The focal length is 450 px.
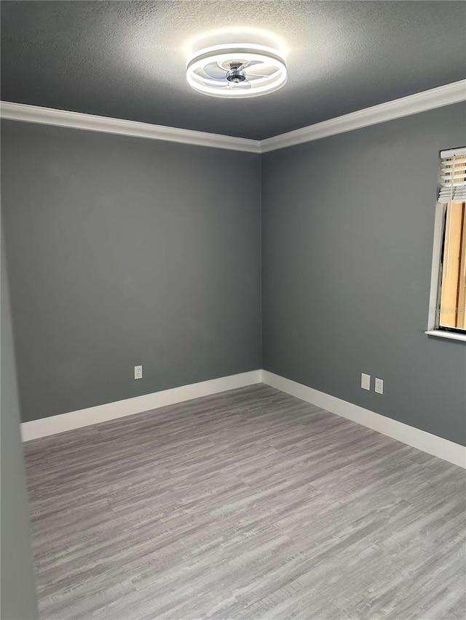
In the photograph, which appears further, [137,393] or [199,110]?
[137,393]

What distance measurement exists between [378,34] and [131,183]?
7.38 ft

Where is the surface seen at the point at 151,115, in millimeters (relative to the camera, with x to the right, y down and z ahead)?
(-602, -1441, 3318)

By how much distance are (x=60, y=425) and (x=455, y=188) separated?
10.9 feet

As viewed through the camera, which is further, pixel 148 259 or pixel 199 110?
pixel 148 259

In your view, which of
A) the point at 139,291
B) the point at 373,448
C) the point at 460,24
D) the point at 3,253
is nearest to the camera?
the point at 3,253

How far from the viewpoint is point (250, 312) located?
14.8 ft

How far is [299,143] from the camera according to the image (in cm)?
390

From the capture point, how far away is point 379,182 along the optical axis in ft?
10.7

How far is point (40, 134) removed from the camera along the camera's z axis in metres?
3.24

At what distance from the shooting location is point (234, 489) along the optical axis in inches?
107

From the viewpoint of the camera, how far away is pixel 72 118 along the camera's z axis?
3.29 metres

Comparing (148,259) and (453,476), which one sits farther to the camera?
(148,259)

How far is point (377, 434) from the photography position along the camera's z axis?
342 cm

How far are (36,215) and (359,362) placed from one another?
2.71 meters

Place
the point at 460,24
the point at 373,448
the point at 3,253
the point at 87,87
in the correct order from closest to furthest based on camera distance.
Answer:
the point at 3,253 → the point at 460,24 → the point at 87,87 → the point at 373,448

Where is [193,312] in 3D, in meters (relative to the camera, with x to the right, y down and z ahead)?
(-0.37, 0.02, 4.13)

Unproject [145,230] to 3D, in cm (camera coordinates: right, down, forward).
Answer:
(-73, -67, 377)

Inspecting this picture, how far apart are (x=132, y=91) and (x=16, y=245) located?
4.53ft

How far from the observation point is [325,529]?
2.34 metres

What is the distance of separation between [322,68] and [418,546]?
8.19ft

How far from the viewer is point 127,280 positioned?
3.73m

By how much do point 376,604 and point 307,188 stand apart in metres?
3.04
